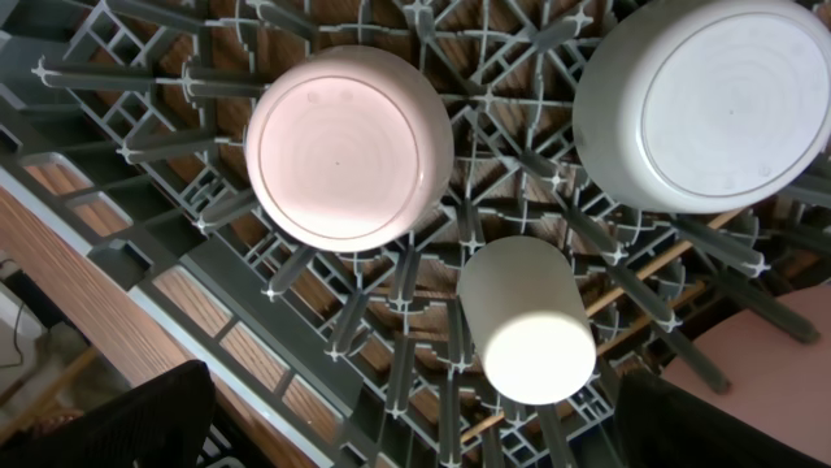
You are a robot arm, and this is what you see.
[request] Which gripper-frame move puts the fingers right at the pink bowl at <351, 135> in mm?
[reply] left: 31 millimeters / up: 26 millimeters / forward: 132 millimeters
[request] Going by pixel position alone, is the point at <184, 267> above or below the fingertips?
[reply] above
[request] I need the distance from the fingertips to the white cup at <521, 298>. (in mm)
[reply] ~133 millimeters
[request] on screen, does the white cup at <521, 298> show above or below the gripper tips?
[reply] above
